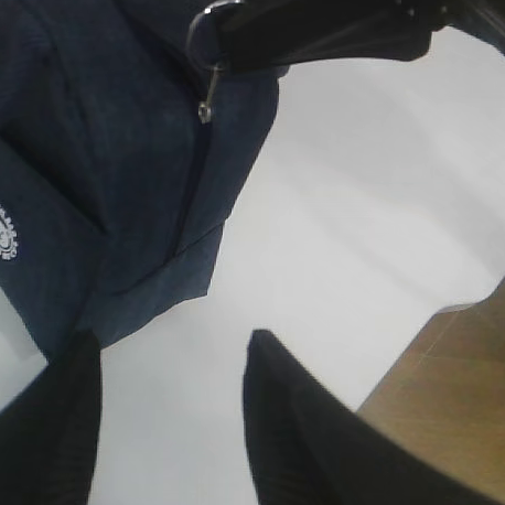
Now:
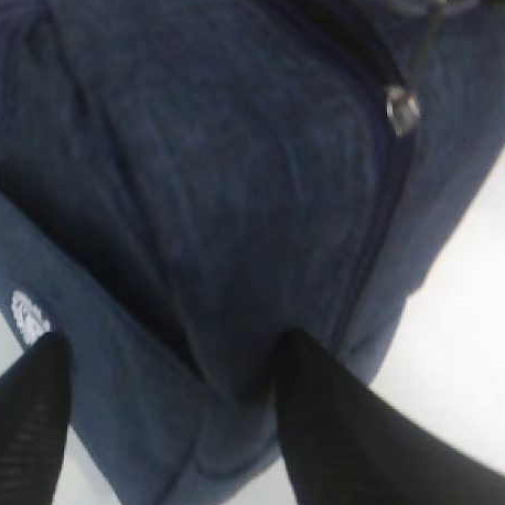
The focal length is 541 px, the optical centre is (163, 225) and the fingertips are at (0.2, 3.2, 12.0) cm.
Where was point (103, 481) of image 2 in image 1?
[28, 337]
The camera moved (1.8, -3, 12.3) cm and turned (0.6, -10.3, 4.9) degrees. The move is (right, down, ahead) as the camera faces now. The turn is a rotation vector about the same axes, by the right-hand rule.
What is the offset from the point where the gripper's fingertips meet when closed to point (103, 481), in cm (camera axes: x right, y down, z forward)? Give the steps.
Match in image 1: (28, 337)
Lens distortion: small
Without the rotation = (28, 337) rotated by (-0.6, 10.3, -4.9) degrees = (138, 347)
Parallax in y = 347 - 481 = -134 px
Pixels from centre = 347 - 225 = 122 px
Depth = (focal length * move down - pixels from centre * move ahead) / parallax = (541 * (-3) - 122 * 12.3) / (-134) = (-1623 - 1500.6) / (-134) = -3123.6 / (-134) = 23.3 cm
Right of the camera = (x - centre x) * depth / focal length = (103 - 163) * 23.3 / 541 = -2.6 cm
Down from the camera = (y - centre y) * depth / focal length = (481 - 225) * 23.3 / 541 = 11.0 cm
Offset = (right, down, depth) - fingertips = (-2.6, 11.0, 23.3) - (0.2, 3.2, 12.0) = (-2.8, 7.8, 11.3) cm
Would the fingertips close on that exact spot? no
